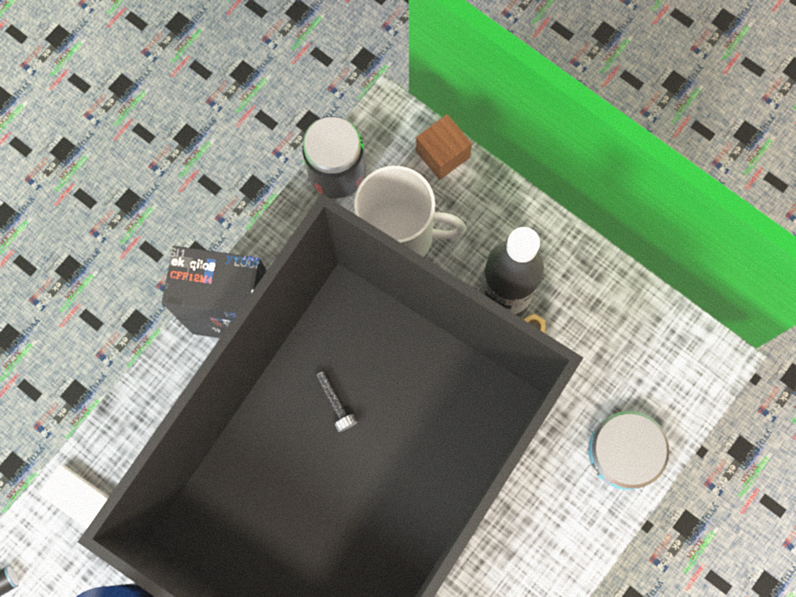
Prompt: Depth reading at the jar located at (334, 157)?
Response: 1.22 m

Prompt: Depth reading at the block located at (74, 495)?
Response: 1.22 m

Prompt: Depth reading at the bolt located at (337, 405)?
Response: 1.24 m

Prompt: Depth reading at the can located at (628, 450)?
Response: 1.21 m

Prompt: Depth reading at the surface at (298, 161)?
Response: 2.32 m

